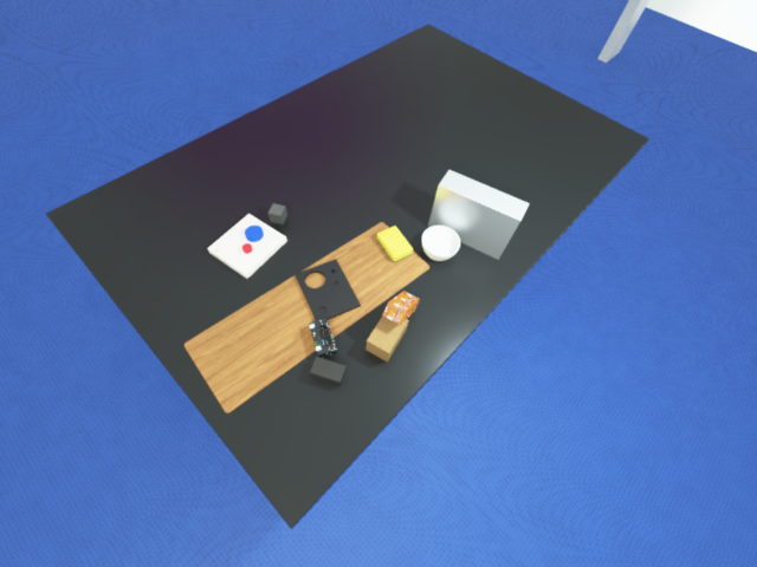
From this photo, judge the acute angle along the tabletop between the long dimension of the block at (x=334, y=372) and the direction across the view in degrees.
17 degrees
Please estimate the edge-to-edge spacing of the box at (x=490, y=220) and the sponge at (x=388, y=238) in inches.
4 in
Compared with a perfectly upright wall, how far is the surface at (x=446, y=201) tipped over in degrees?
0 degrees
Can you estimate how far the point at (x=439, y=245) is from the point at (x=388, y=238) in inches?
6 in
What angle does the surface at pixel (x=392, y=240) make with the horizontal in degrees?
1 degree
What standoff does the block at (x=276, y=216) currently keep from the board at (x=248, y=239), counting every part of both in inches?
1 in
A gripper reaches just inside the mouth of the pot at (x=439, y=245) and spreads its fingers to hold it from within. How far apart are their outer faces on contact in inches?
4 in
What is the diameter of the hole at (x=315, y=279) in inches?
2 in
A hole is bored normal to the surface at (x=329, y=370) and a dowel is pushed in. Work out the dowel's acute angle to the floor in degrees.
89 degrees
